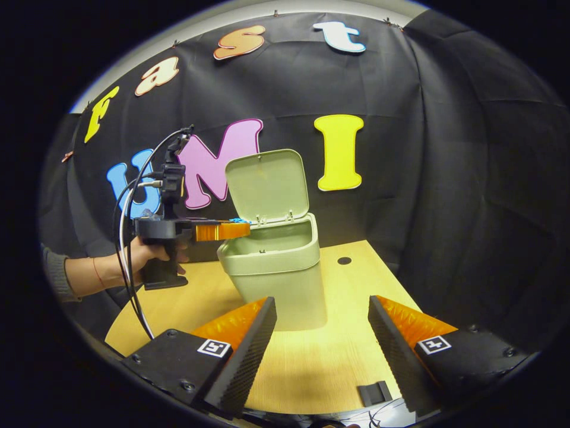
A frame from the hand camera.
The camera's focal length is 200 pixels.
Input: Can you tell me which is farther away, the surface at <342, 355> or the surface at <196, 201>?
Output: surface at <196, 201>
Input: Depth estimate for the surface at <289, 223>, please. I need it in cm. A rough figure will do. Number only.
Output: 48
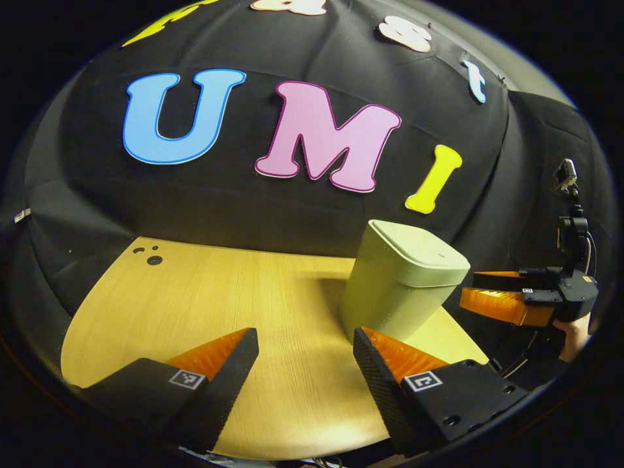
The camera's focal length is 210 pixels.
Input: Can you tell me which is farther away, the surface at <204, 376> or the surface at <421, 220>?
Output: surface at <421, 220>
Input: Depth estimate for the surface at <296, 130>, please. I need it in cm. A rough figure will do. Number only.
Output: 46
